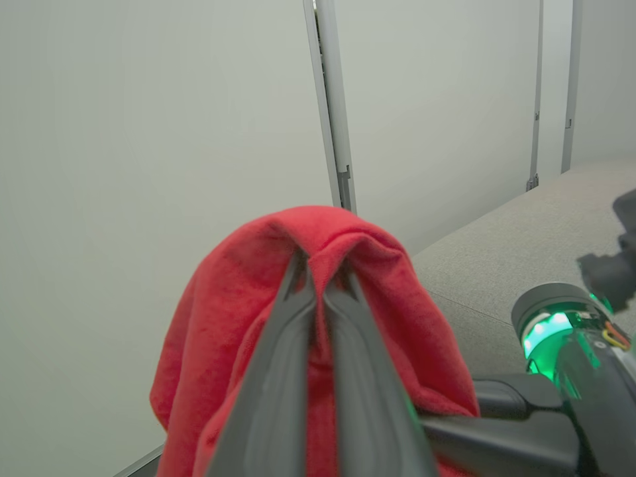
**Which is more close to camera, the spot at 126,75 or the spot at 491,165?**
spot at 126,75

**Check whether the spot at 204,159 lies at a greater depth than the spot at 454,140.**
No.

**Depth reading at the spot at 627,267? Use mm.**
75

